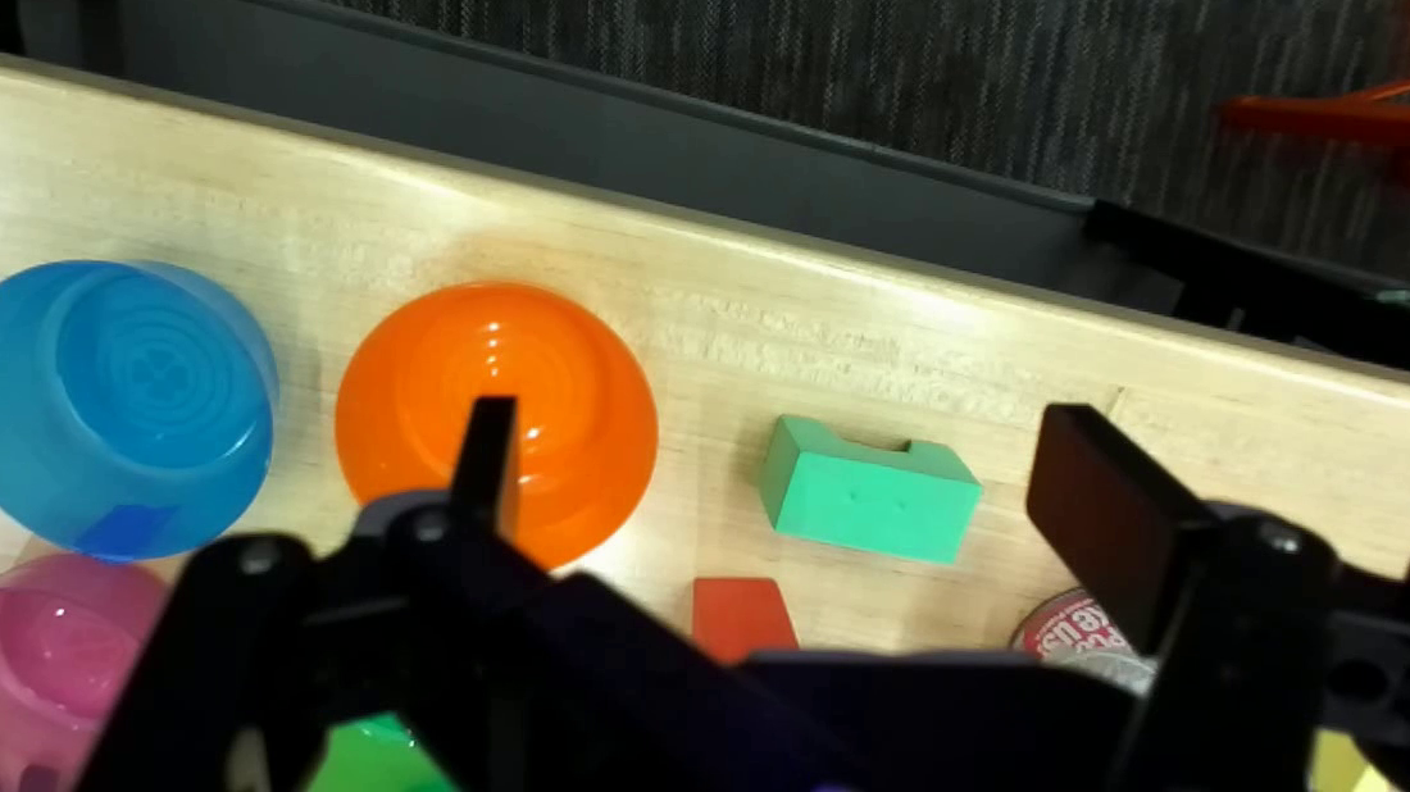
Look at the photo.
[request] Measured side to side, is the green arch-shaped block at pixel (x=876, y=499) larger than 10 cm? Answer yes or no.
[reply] No.
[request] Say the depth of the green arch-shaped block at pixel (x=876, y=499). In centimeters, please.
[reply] 36.6 cm.
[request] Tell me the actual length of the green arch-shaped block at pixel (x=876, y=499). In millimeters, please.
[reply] 83 mm.
